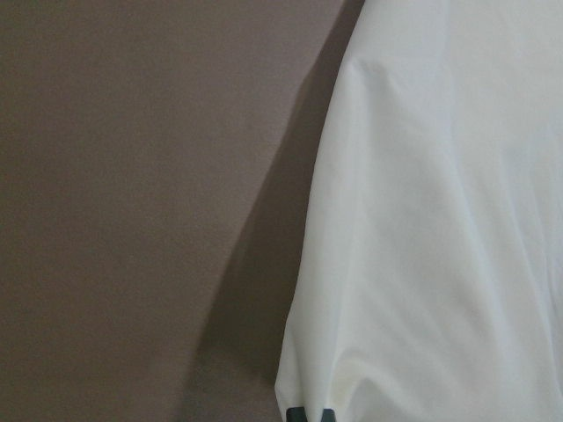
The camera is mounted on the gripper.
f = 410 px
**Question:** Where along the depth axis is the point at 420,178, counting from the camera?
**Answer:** 22.4 cm

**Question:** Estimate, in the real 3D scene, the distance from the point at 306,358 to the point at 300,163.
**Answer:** 8.7 cm

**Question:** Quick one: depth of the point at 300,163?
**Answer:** 19.3 cm

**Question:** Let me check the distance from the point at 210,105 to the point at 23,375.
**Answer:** 12.1 cm

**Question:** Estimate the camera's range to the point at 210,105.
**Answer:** 17.3 cm

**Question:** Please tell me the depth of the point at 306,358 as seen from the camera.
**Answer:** 15.4 cm

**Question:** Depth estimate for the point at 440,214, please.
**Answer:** 22.9 cm

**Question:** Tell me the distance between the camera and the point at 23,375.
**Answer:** 13.6 cm

